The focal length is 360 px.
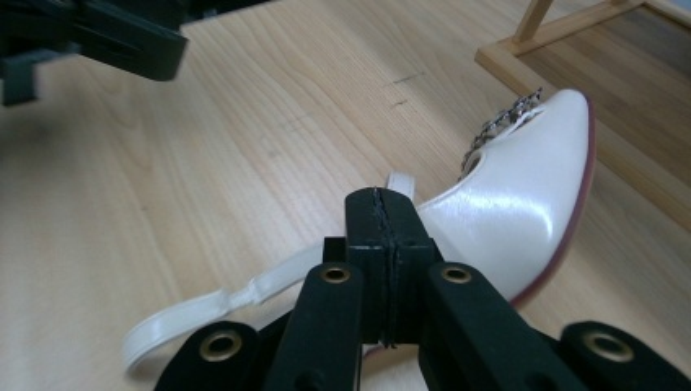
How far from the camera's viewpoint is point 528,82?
0.27 meters

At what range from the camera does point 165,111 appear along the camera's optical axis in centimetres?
24.3

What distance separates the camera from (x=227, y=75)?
0.27 m

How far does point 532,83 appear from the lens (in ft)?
0.87

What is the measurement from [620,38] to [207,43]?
356 millimetres

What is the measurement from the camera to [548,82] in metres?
0.27

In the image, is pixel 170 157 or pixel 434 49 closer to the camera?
pixel 170 157

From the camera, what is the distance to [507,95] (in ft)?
0.88

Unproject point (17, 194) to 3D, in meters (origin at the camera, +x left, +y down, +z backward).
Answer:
(0.187, 0.000, -0.201)

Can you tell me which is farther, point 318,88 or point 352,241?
point 318,88

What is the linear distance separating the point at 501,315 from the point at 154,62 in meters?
0.17

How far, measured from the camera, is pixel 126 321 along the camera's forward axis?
0.17 meters

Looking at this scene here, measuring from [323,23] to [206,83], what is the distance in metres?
0.12

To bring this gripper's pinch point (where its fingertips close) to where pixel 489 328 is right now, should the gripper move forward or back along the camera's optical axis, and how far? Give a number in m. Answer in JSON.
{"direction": "back", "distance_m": 0.055}

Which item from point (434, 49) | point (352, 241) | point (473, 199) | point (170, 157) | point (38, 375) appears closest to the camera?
point (352, 241)

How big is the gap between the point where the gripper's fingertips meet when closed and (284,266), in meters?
0.08

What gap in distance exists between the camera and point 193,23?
30.4cm

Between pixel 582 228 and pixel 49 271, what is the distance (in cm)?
29.0

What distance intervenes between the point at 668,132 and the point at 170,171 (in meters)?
0.34

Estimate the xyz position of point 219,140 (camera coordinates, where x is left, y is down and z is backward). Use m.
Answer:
(0.082, -0.035, -0.230)

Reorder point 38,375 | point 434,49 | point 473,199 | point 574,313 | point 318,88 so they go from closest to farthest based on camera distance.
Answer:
point 473,199 → point 38,375 → point 574,313 → point 318,88 → point 434,49

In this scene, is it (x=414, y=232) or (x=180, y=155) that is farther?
(x=180, y=155)

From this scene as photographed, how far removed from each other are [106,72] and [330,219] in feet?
0.68

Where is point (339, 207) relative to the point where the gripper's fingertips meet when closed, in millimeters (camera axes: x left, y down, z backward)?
(12, 1, -94)

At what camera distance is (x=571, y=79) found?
275 millimetres

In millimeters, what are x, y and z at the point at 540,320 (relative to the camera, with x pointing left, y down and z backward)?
(-98, 63, -176)

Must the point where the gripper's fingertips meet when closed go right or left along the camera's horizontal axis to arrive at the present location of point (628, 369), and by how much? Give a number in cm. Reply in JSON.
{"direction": "right", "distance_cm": 3.3}
